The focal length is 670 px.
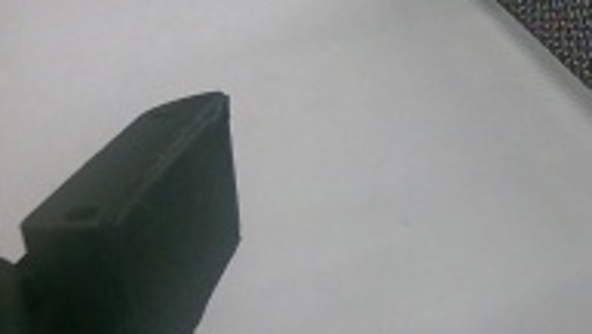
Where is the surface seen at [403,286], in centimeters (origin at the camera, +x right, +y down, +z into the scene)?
(3.0, 3.3, 18.2)

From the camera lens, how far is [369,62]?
257mm

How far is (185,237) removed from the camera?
0.092 metres

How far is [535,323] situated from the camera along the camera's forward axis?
0.168 m

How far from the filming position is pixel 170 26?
284 mm

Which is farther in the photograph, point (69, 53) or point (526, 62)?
point (69, 53)

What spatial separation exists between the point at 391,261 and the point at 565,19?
147 mm

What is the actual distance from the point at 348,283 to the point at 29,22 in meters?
0.185

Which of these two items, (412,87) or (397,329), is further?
(412,87)

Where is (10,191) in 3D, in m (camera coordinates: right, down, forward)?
(-0.084, 0.007, 0.222)

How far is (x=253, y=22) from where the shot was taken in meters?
0.283

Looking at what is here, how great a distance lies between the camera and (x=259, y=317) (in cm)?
17.9

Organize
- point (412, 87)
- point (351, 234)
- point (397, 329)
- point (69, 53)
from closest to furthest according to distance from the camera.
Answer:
1. point (397, 329)
2. point (351, 234)
3. point (412, 87)
4. point (69, 53)

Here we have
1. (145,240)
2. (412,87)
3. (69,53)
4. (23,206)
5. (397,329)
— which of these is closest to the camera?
(145,240)

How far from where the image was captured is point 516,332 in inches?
6.57

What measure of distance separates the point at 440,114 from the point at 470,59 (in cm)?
3.7

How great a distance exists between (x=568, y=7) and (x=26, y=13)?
0.228 meters

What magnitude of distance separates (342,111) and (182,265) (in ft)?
0.499

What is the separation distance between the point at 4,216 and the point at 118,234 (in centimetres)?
15.4

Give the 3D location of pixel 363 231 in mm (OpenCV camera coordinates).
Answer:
(20, 19, 197)

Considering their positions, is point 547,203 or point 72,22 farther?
point 72,22

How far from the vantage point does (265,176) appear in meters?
0.218

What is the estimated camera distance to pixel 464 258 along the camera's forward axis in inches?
7.32
